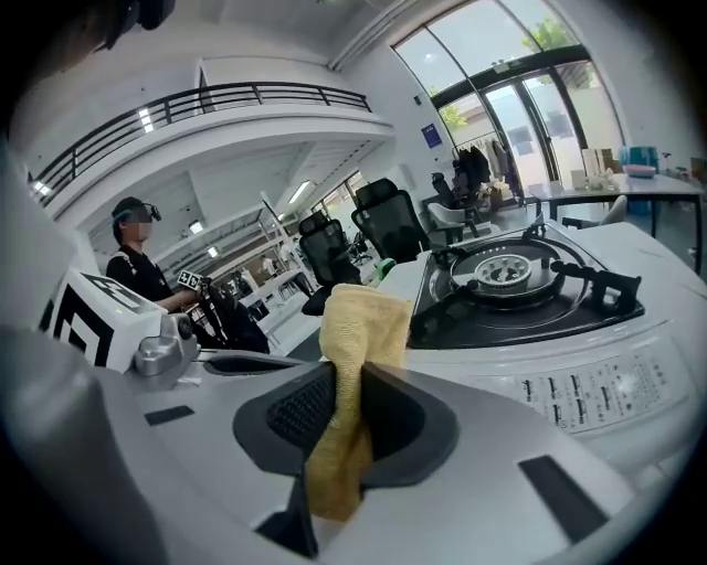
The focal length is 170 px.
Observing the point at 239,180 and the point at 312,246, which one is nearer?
the point at 312,246

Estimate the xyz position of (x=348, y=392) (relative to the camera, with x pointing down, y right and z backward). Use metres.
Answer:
(0.070, -0.002, -0.093)

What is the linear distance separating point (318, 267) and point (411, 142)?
3445 mm

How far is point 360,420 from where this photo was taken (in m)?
0.092

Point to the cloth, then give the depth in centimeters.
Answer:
(354, 320), 10.5 centimeters

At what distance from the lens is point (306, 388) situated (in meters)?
0.070

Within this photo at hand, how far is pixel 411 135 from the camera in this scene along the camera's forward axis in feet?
9.040

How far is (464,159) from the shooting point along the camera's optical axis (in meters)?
2.353

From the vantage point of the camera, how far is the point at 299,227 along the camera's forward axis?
161.1 centimetres

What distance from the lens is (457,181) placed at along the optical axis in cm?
261.3

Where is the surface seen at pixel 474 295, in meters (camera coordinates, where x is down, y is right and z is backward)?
(0.015, 0.127, -0.151)

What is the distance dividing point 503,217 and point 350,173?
3.853 m

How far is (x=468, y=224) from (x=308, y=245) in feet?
4.586

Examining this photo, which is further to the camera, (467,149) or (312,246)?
(467,149)

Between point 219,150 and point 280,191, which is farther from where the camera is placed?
point 280,191

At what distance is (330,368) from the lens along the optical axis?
0.091m

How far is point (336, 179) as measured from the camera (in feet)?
15.081

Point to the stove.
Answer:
[518,281]

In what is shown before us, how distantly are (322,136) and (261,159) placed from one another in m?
1.080
